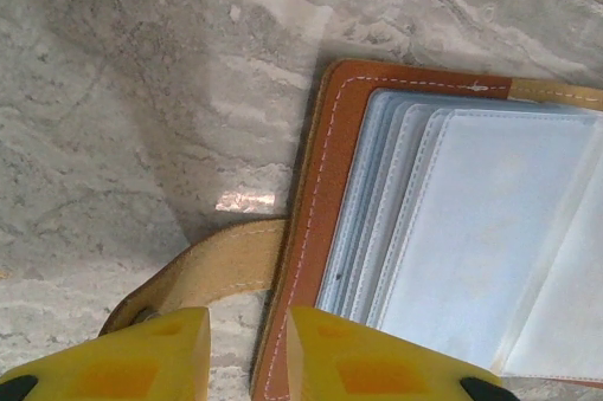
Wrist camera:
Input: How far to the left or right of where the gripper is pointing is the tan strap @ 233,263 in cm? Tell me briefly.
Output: 0.3 cm left.
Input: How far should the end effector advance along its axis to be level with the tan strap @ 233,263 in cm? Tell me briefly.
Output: 2.5 cm from the fingertips.
